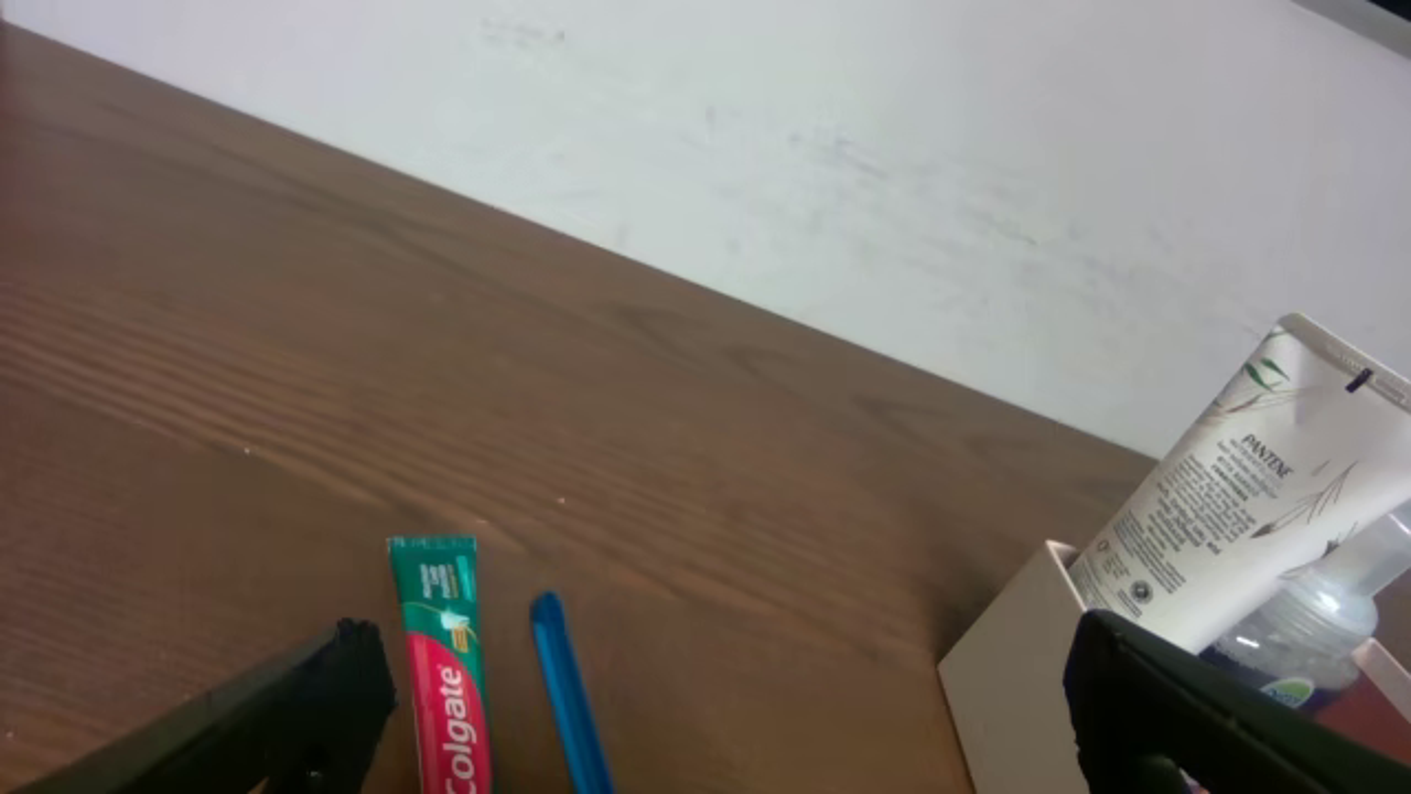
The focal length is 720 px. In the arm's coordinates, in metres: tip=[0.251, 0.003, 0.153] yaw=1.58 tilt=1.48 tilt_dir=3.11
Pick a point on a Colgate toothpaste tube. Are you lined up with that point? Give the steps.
Colgate toothpaste tube: pixel (433, 561)
Spot straight below the gripper: below the image
Gap right in the image ≈ -0.055 m
Gap up in the image ≈ 0.143 m
Image right, in the arm's axes = (cos(yaw), sin(yaw)) = (cos(1.58), sin(1.58)) = (-0.009, 1.000)
Image up, in the arm's axes = (-sin(yaw), cos(yaw)) = (-1.000, -0.009)
Move = gap right × image right + gap up × image up = -0.055 × (-0.009, 1.000) + 0.143 × (-1.000, -0.009) = (-0.143, -0.056) m
Goal = tip + move = (0.251, 0.003) + (-0.143, -0.056) = (0.108, -0.053) m
Distance to move = √((-0.143)² + (-0.056)²) = 0.154 m
Lined up (within 0.02 m)? 0.154 ≥ 0.02, so no
